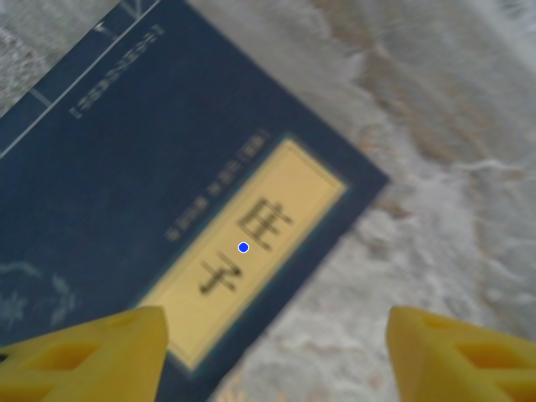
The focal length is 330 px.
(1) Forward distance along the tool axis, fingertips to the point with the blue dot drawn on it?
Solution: About 4.2 centimeters.
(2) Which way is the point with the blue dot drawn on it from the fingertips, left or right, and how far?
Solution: Left: 1.3 centimeters.
